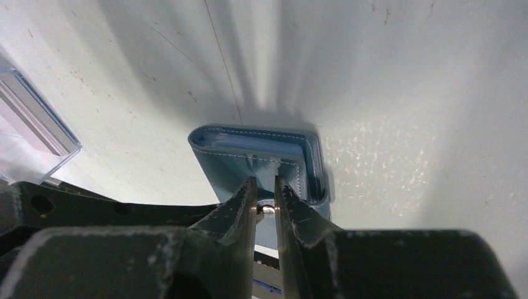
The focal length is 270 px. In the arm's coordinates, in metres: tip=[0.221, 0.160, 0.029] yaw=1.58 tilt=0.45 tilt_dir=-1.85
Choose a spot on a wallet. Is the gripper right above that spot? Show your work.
Wallet: pixel (241, 152)
Going straight down, the gripper lands at: (269, 174)
Error right in the picture ≈ -0.017 m
Error up in the picture ≈ 0.012 m
Picture right, in the arm's axes = (cos(yaw), sin(yaw)) = (cos(1.58), sin(1.58)) = (-0.009, 1.000)
Picture up, in the arm's axes = (-sin(yaw), cos(yaw)) = (-1.000, -0.009)
Move = error right × picture right + error up × picture up = -0.017 × (-0.009, 1.000) + 0.012 × (-1.000, -0.009) = (-0.012, -0.017) m
Target = tip + move = (0.221, 0.160) + (-0.012, -0.017) = (0.209, 0.143) m
Length of the move = √((-0.012)² + (-0.017)²) = 0.021 m
Lined up (within 0.02 m)? 0.021 ≥ 0.02, so no
